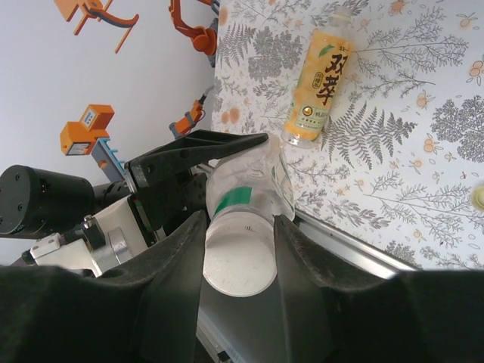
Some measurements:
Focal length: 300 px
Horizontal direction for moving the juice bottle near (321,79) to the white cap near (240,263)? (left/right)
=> left
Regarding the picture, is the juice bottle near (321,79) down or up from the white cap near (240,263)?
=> up
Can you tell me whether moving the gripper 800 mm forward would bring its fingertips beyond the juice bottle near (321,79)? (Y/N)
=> Y
